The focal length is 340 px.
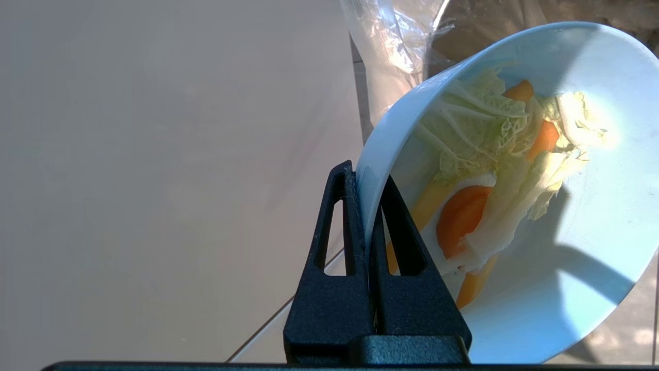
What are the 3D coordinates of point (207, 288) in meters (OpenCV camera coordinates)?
(-0.088, 0.071, 0.241)

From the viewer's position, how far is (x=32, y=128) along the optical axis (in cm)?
16.7

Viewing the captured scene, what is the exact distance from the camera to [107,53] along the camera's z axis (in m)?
0.175

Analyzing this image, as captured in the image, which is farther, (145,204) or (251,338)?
(251,338)

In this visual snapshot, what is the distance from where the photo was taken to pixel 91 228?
7.15 inches

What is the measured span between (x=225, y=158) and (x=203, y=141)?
2.4 centimetres

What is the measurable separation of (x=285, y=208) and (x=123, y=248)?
0.530 ft

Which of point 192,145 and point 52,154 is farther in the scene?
point 192,145

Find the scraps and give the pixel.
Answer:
[493,170]

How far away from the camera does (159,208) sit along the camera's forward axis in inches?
8.14

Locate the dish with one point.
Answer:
(592, 217)

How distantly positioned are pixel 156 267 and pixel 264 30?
8.36 inches

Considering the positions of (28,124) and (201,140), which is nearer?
(28,124)

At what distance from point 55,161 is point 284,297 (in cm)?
21.7

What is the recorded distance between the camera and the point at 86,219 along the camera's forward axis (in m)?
0.182

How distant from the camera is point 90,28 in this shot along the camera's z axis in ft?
0.547

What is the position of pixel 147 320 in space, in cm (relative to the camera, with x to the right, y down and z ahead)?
(-10.9, 7.8, 19.9)

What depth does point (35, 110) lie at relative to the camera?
0.547 ft

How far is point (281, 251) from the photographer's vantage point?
324 millimetres
